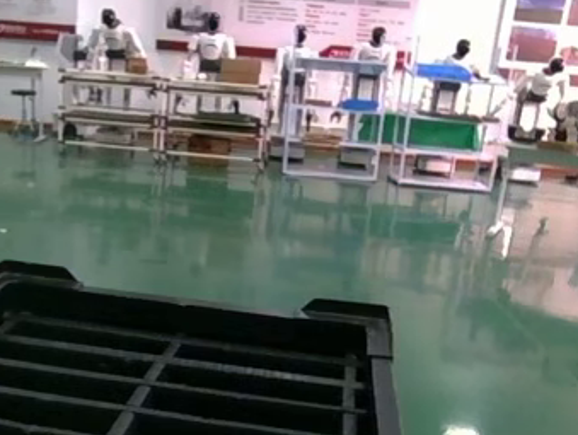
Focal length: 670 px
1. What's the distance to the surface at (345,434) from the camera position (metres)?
around 0.43 m
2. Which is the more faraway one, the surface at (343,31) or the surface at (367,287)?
the surface at (343,31)
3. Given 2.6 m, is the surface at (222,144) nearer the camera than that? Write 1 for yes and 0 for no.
0
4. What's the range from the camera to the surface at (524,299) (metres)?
around 3.55 m
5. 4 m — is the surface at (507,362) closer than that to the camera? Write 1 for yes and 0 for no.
1
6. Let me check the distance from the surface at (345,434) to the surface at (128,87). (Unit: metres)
around 5.84 m
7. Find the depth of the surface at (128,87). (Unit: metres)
around 5.94 m
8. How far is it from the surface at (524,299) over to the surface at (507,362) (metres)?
around 0.87 m
